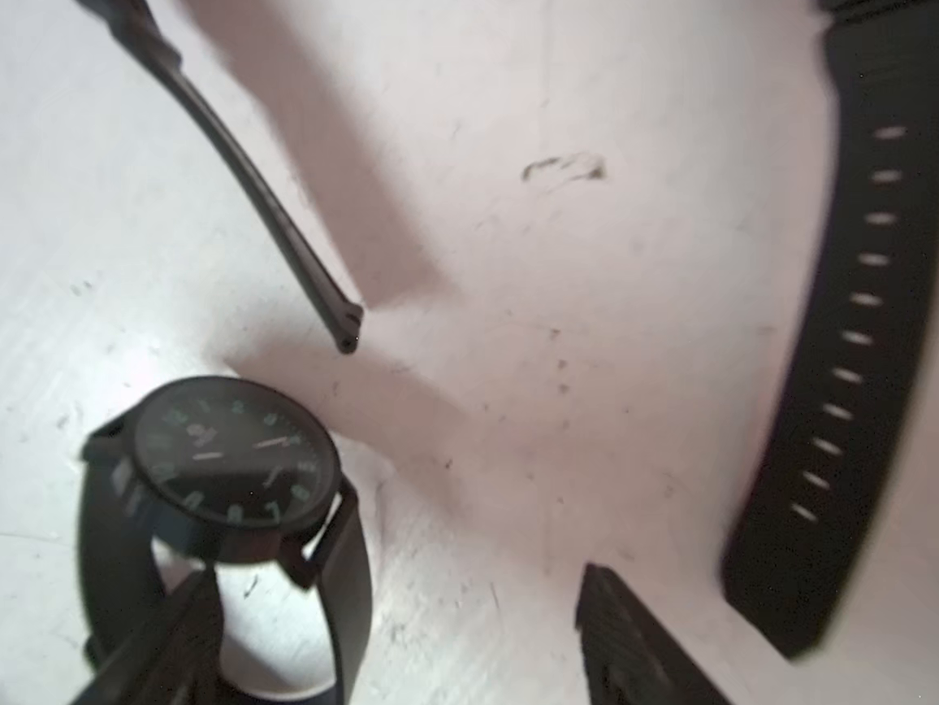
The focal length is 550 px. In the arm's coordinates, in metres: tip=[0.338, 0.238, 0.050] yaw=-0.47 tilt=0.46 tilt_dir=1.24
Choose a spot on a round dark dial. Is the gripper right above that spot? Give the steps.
Round dark dial: at (235, 457)
Going straight down, the gripper lands at: (419, 523)
Offset right in the picture: about -0.033 m
Offset up in the picture: about 0.023 m
Picture right, in the arm's axes = (cos(yaw), sin(yaw)) = (cos(-0.47), sin(-0.47)) = (0.892, -0.453)
Picture up, in the arm's axes = (-sin(yaw), cos(yaw)) = (0.453, 0.892)
Move = offset right * picture right + offset up * picture up = -0.033 * (0.892, -0.453) + 0.023 * (0.453, 0.892) = (-0.019, 0.035) m
Target = tip + move = (0.338, 0.238) + (-0.019, 0.035) = (0.319, 0.273) m
Distance to move = sqrt((-0.019)^2 + 0.035^2) = 0.040 m
Lined up (within 0.02 m)? 0.040 >= 0.02, so no
